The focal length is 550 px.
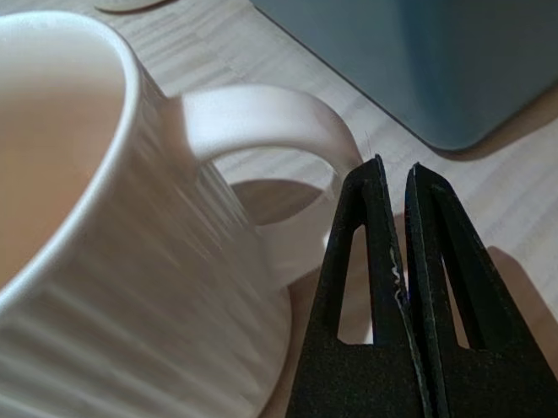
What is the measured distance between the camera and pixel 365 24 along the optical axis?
0.161 m

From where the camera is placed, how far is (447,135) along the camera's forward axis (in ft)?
0.563

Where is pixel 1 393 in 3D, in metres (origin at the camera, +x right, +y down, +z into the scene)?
(-0.041, 0.028, 0.088)

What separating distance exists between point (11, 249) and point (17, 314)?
8.8cm

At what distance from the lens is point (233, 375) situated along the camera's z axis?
5.11 inches

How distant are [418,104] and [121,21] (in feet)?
0.653

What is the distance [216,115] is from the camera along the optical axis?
11.0 centimetres

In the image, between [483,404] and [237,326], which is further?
[237,326]

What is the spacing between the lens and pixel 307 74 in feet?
0.749

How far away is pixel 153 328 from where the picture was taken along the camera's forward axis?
104 millimetres

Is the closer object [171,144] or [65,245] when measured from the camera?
[65,245]

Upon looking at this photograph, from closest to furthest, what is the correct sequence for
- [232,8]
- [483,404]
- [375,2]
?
[483,404] < [375,2] < [232,8]

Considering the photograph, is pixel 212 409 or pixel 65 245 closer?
pixel 65 245

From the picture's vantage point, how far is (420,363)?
0.261 feet

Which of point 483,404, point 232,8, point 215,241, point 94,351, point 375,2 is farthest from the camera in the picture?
point 232,8

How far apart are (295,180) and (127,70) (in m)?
0.105

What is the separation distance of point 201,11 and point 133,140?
0.689ft

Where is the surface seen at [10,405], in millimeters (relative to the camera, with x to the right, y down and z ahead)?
(-41, 31, 91)

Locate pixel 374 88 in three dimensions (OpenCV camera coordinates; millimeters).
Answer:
(34, -43, 192)

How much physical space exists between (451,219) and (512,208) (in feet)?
0.252

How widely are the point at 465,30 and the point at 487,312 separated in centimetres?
8.3

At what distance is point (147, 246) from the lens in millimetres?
97

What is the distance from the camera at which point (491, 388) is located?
0.072 metres
